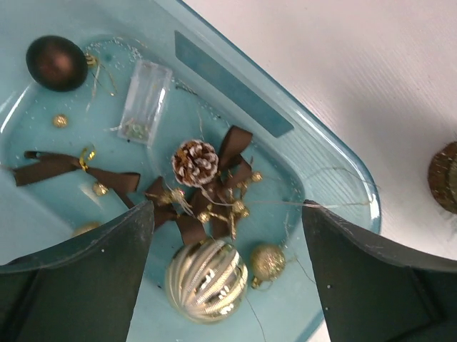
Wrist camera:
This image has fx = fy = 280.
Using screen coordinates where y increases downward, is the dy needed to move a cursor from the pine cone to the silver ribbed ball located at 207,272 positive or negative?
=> Positive
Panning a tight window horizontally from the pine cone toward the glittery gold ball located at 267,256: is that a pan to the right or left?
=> Right
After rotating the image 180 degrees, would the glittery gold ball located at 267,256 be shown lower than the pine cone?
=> No
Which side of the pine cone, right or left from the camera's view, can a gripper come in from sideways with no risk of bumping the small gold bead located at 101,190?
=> Right
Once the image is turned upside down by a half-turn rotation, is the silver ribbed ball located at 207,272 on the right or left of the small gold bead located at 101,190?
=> Left
